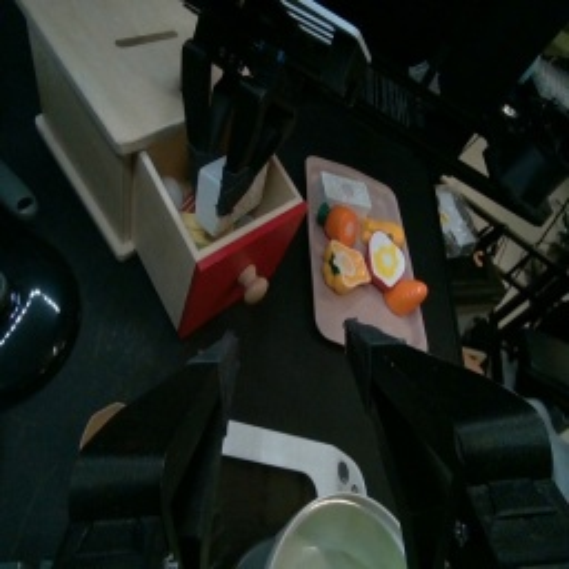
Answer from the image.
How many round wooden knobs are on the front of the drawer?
There is one knob on the front of the drawer.

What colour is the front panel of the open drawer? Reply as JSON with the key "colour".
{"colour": "red"}

What's the distance from my viewpoint to point (92, 387)? Use cm. Round it.
28 centimetres

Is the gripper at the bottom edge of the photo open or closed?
The gripper is open.

As seen in the photo, which lies farther from the camera: point (90, 381) or point (21, 34)?
point (21, 34)

I'd like to know which is nearer the camera: point (163, 21) or the small wooden box @ (123, 90).
the small wooden box @ (123, 90)

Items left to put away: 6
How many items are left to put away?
There are 6 items left to put away.

Tell me which of point (338, 216) and point (114, 512) is more distant from the lens.
point (338, 216)

